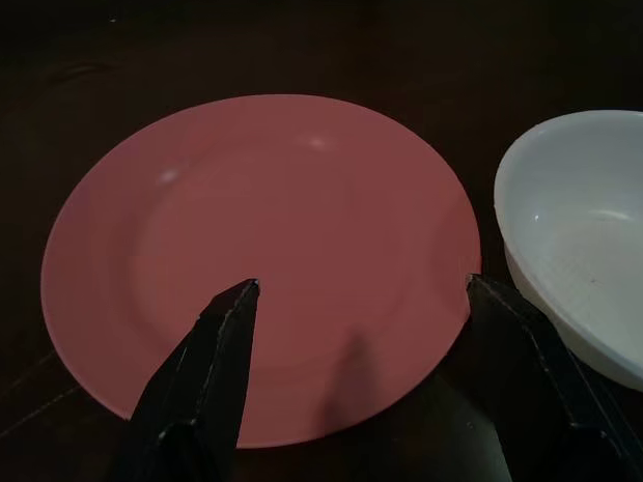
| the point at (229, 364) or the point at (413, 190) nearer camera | The point at (229, 364). |
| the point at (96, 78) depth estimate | 326 millimeters. |
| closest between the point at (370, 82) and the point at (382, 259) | The point at (382, 259). |
